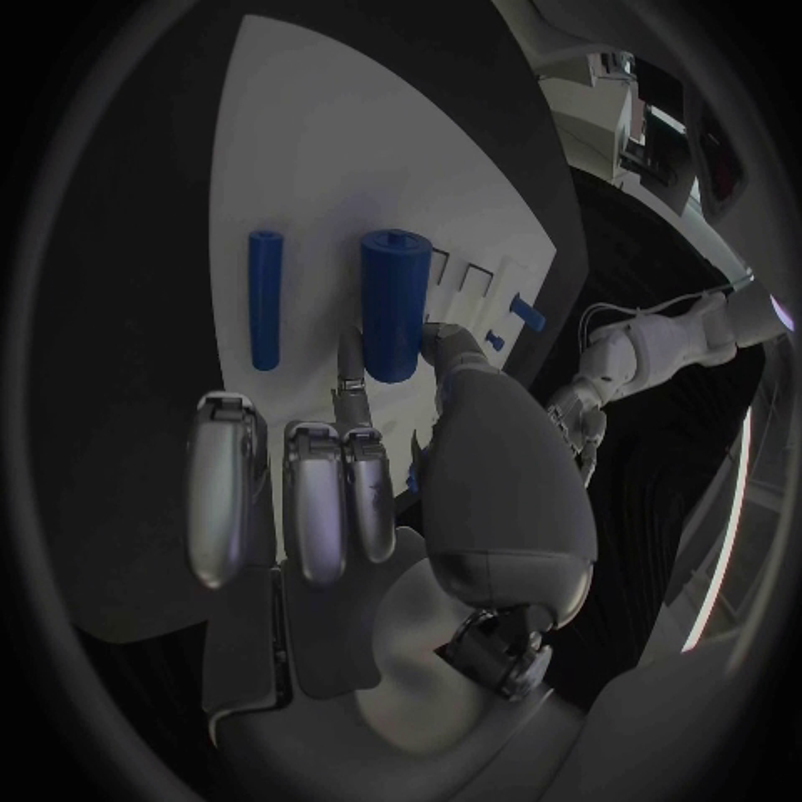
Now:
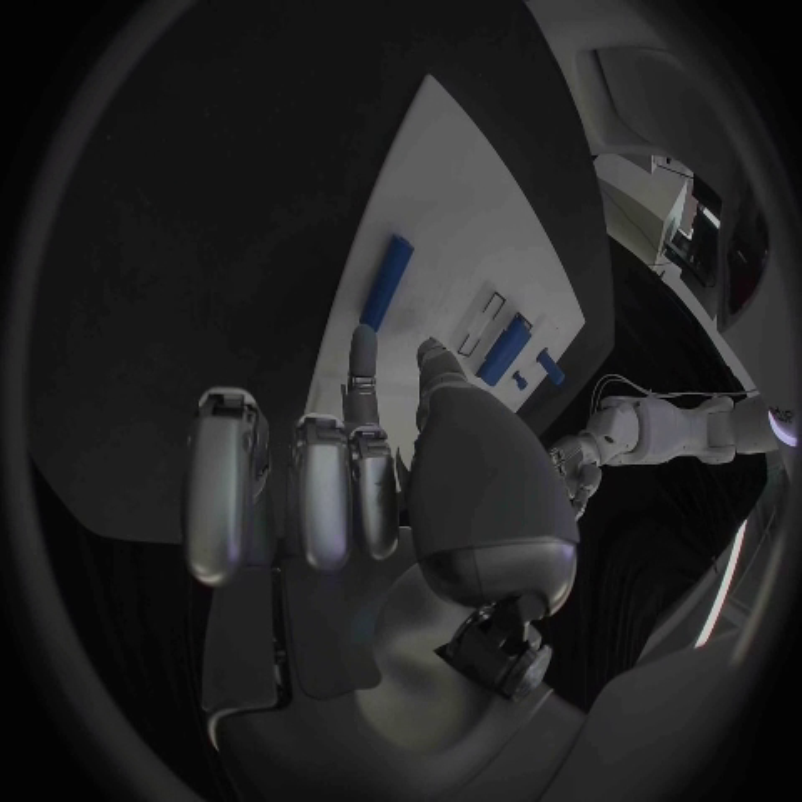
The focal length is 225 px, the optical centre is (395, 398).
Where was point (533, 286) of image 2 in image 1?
[487, 226]
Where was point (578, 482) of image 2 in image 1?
[583, 433]
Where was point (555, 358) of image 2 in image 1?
[530, 301]
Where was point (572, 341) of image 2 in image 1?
[545, 277]
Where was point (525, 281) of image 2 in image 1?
[475, 222]
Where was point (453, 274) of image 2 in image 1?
hidden
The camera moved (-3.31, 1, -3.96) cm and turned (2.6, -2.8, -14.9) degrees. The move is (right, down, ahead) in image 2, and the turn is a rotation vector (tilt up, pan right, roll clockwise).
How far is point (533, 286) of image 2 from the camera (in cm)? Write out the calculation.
Same point in image 1: (487, 226)
Lens distortion: too large to triangulate
Estimated depth: about 19.8 cm
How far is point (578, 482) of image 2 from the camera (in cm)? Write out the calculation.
Same point in image 1: (583, 433)
Lens distortion: too large to triangulate
Estimated depth: about 30.4 cm
